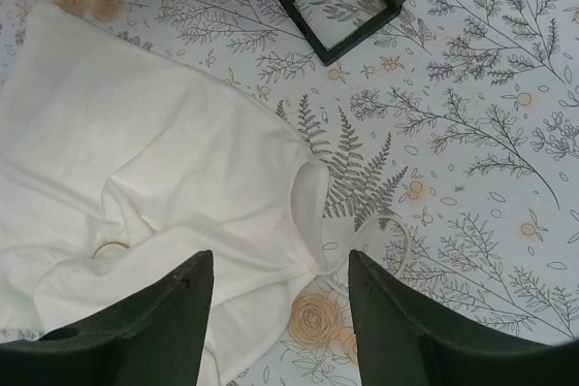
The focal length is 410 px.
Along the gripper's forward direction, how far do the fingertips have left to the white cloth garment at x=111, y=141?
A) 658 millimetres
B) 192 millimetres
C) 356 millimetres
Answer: B) 192 millimetres
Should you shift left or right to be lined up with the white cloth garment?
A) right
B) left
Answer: B) left
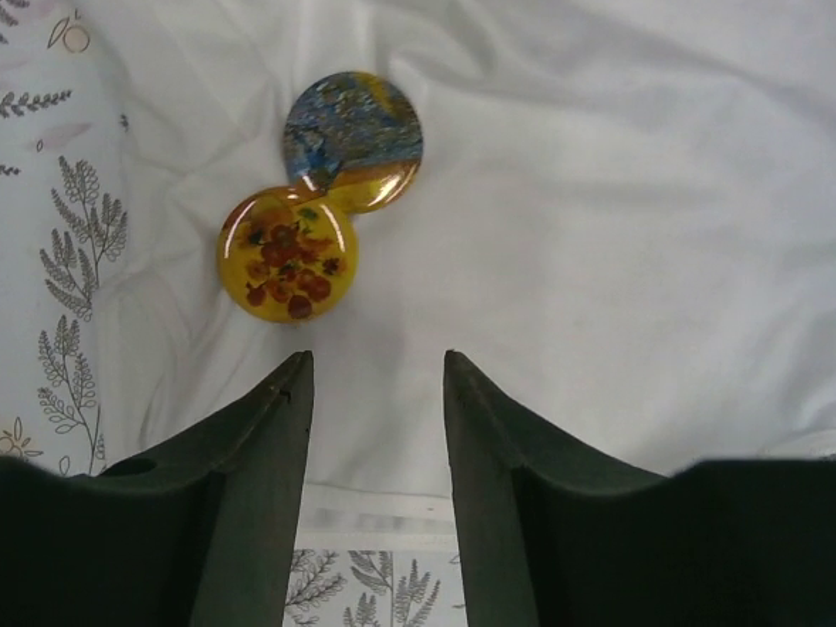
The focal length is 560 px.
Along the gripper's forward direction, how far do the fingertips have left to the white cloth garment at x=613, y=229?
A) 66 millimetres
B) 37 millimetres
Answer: A) 66 millimetres
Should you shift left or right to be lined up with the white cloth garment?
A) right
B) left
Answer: A) right
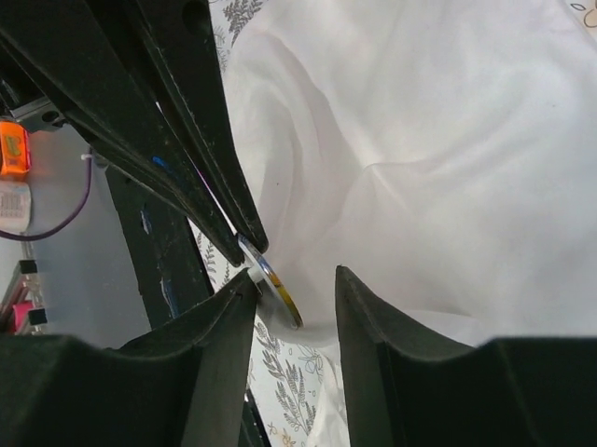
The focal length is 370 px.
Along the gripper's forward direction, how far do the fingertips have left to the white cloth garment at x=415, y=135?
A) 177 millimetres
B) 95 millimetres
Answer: B) 95 millimetres
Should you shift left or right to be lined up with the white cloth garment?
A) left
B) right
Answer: B) right
